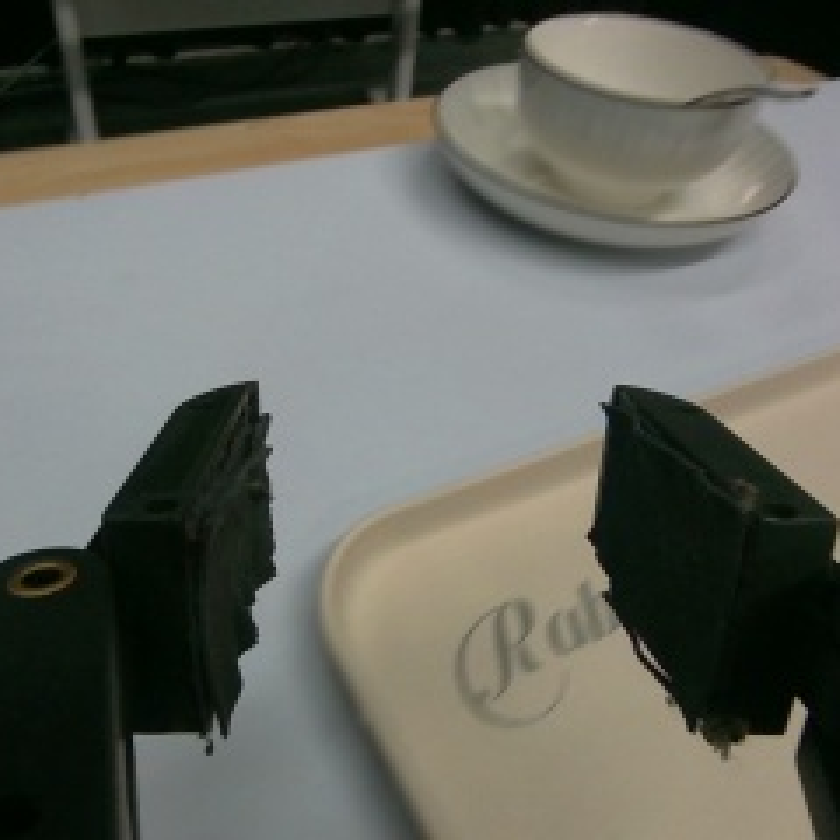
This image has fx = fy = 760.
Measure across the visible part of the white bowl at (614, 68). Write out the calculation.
Real size ≈ 9.9 cm
Edge pixels: (523, 106), (757, 106)
Size in the image = 757 − 523 = 234 px
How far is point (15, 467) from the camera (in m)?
0.243
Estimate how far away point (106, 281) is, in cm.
31.8
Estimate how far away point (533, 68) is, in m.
0.338
